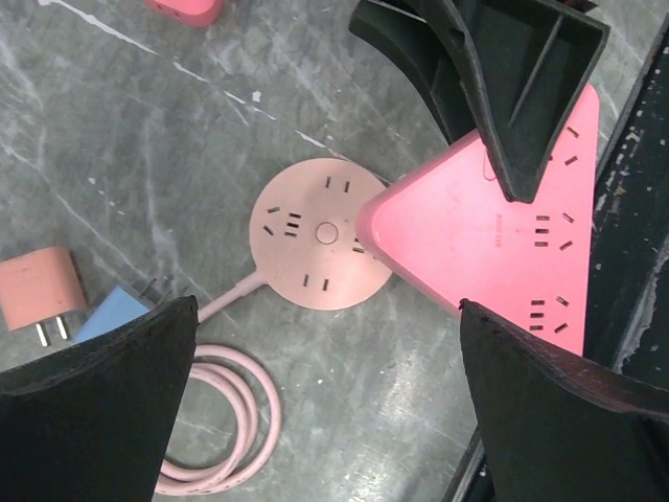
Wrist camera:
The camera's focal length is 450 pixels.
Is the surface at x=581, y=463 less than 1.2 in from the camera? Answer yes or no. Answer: no
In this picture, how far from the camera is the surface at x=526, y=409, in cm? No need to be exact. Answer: around 9 cm
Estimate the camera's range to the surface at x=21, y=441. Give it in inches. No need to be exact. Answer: around 3 in
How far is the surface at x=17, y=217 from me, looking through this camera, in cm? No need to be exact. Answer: around 31 cm
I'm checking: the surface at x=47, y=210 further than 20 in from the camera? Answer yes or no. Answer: no
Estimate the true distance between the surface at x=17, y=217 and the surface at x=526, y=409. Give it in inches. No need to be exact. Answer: around 13 in
